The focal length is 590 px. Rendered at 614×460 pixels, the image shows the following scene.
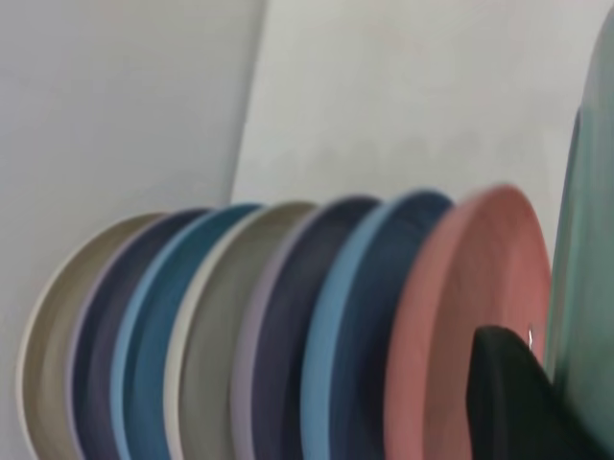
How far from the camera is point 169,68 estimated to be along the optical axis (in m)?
0.493

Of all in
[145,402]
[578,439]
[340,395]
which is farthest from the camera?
[145,402]

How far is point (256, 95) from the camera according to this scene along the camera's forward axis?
552 mm

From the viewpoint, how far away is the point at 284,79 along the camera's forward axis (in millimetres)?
541

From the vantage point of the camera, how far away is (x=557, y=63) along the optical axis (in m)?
0.421

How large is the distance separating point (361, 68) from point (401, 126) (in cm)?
7.0

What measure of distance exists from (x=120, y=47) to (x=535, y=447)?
0.452 metres

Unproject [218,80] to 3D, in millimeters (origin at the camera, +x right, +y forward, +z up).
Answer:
(-86, 534, 142)

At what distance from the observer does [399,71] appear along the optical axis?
48.3 cm

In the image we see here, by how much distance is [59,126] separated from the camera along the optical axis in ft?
1.387

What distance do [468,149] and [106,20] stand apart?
289 mm

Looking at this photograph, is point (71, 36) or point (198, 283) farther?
point (71, 36)

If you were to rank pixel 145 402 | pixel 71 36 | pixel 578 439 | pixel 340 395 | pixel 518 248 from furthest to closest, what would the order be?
pixel 71 36 → pixel 518 248 → pixel 145 402 → pixel 340 395 → pixel 578 439

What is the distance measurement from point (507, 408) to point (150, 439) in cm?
21.6

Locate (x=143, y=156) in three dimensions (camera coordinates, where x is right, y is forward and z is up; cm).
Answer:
(-13.7, 47.6, 6.5)

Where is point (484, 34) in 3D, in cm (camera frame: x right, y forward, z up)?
(13.1, 45.5, 15.5)

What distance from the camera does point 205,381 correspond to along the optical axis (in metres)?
0.270

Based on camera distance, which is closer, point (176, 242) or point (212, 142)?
point (176, 242)

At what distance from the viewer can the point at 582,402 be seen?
0.358 feet

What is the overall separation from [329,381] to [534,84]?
301mm

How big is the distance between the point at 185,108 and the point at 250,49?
99 mm

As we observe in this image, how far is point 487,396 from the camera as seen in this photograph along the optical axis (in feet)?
0.361

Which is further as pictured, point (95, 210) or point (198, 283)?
point (95, 210)
